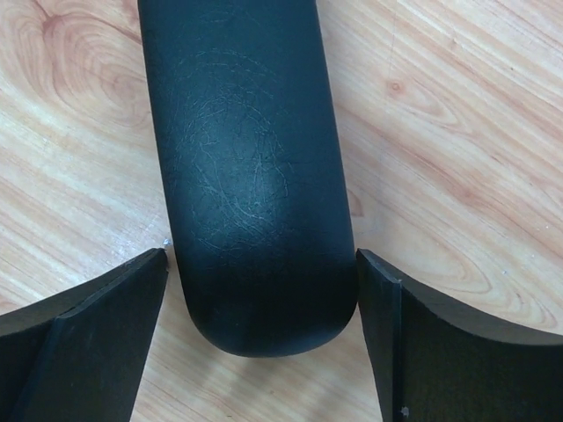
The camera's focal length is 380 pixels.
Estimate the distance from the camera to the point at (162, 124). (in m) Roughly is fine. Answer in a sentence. I'd estimate 0.12 m.
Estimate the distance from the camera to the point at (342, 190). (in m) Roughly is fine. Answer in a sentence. I'd estimate 0.13 m.
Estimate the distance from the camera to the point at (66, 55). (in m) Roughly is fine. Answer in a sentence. I'd estimate 0.15 m.
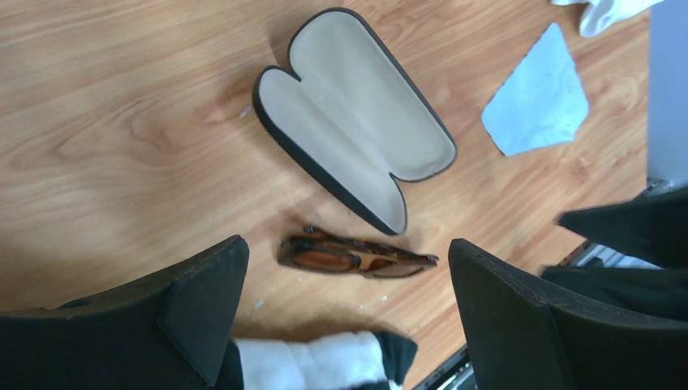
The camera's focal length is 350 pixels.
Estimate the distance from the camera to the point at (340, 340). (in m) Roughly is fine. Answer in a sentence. I'd estimate 0.29 m.
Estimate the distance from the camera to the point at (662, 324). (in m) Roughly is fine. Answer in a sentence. I'd estimate 0.06 m.
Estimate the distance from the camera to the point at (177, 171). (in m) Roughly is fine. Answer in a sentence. I'd estimate 0.23 m.
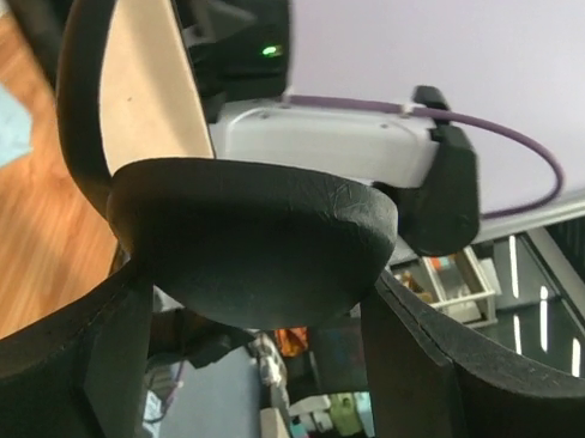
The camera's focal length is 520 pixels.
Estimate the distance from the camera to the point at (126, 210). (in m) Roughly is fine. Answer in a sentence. I'd estimate 0.10 m.
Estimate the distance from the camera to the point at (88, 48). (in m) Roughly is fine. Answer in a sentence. I'd estimate 0.11 m.
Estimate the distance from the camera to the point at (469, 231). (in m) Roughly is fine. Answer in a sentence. I'd estimate 0.46 m.
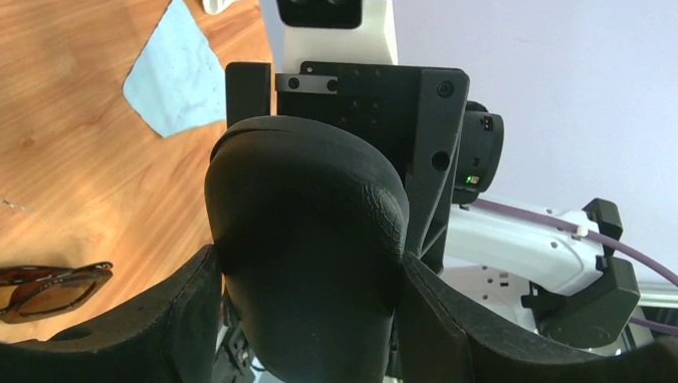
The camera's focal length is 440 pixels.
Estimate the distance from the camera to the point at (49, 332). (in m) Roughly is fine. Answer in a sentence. I'd estimate 0.29 m.
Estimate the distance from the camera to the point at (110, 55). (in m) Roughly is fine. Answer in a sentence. I'd estimate 0.34 m.
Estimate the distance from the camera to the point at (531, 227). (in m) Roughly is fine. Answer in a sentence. I'd estimate 0.36 m.
